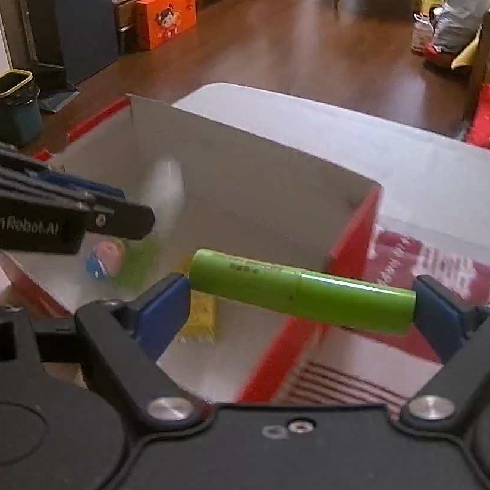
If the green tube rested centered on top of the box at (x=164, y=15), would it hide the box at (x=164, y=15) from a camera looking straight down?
no
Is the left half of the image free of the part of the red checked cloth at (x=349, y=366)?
yes
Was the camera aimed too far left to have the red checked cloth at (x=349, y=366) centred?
yes
